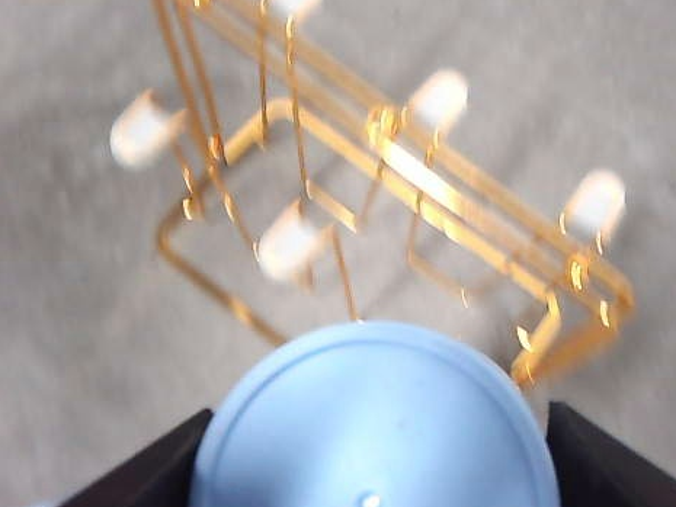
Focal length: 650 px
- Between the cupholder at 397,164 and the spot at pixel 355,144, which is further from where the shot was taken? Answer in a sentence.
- The spot at pixel 355,144 sits farther back.
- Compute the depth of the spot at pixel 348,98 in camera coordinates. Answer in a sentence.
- Its depth is about 44.8 centimeters.
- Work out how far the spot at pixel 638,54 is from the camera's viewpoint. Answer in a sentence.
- The camera is 46.0 centimeters from the spot at pixel 638,54.
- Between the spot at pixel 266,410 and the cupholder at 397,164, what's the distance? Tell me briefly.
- Somewhere around 14.7 centimeters.
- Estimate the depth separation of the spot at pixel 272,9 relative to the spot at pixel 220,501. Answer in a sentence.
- Depth difference is 19.3 centimeters.
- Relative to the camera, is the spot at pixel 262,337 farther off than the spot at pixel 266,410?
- yes
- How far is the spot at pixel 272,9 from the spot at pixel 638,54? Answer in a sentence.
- I get 29.4 centimeters.
